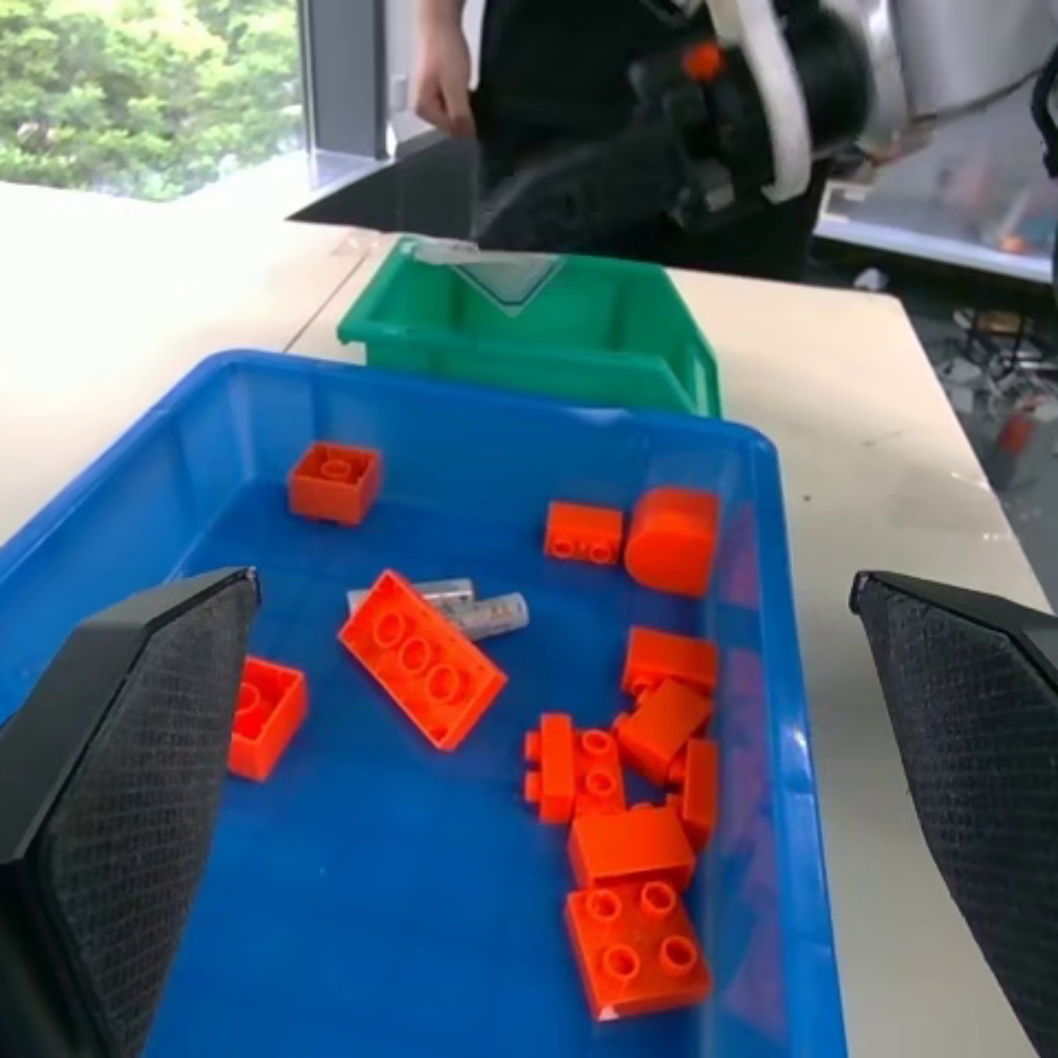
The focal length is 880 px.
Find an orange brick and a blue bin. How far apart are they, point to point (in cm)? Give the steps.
Orange brick: pixel (642, 959), depth ≈ 21.4 cm
Blue bin: pixel (378, 913), depth ≈ 22.9 cm
Difference in the image plane ≈ 6.7 cm
Depth difference = 22.9 - 21.4 = 1.5 cm
Total distance = √(difference in the image plane² + depth difference²) = √(6.7² + 1.5²) = 6.9 cm
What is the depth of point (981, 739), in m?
0.078
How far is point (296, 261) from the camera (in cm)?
62.0
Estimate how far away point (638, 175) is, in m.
0.300
